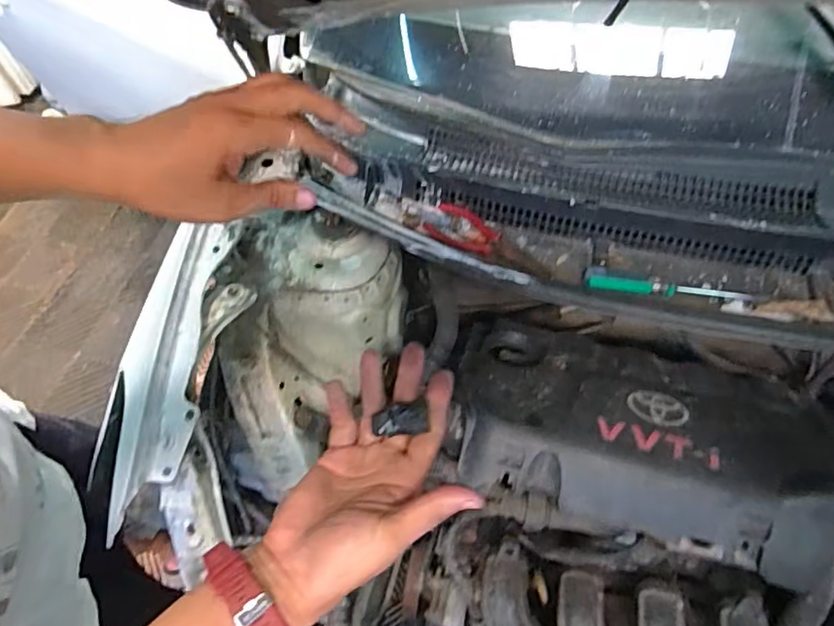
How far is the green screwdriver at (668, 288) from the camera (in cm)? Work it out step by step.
Edges: (585, 280), (752, 298)
Real span across the view ≈ 17.1 cm
Span in pixels = √((752 − 585)² + (298 − 280)²) = 168 px
Focal length ≈ 540 px
Distance from the camera = focal length × real span ÷ span in pixels = 540 × 17.1 ÷ 168 = 55.0 cm
